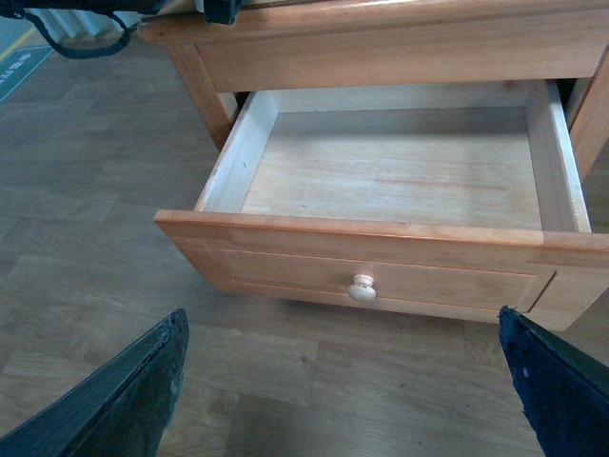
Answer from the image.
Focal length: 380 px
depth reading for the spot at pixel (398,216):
0.416 m
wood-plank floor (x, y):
(95,239)
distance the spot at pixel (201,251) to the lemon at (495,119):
not found
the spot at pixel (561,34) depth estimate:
0.303 m
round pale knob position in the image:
(362,289)
